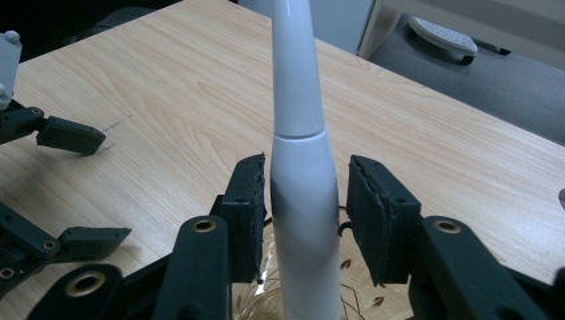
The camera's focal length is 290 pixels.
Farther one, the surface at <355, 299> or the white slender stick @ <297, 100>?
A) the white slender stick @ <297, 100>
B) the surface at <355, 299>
B)
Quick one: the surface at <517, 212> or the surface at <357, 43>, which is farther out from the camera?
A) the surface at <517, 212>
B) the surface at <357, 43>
B)
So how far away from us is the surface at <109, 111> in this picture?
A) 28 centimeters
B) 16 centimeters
A)
